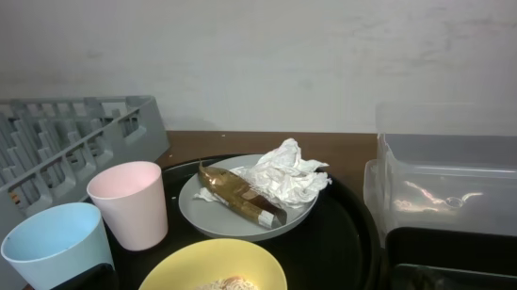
Q: For the pink cup to come late in a sideways sweep across the picture, which side should the sweep start on, right or left?
A: Right
Q: To push the pink cup off the nearer of the photo's left and right edges, which side of it do I poke, right or left?
A: Right
